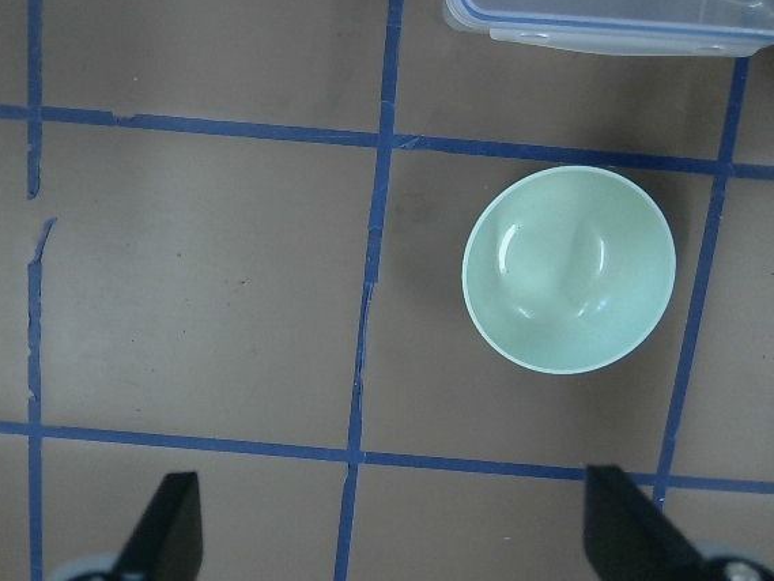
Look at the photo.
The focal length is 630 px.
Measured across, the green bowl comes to 13.4 cm.
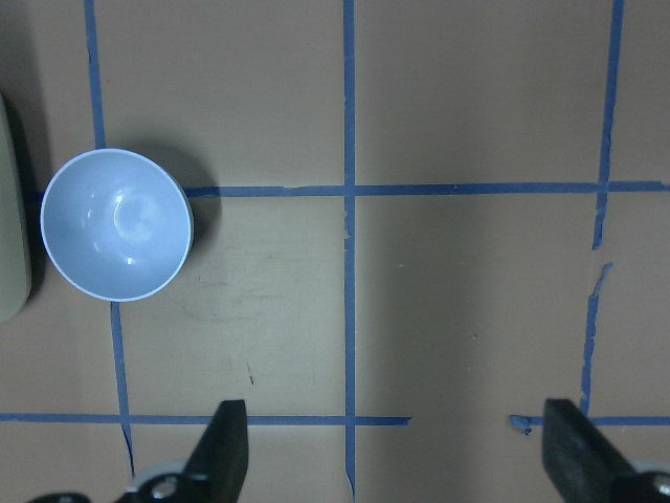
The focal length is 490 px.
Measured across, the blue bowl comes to 13.3 cm.
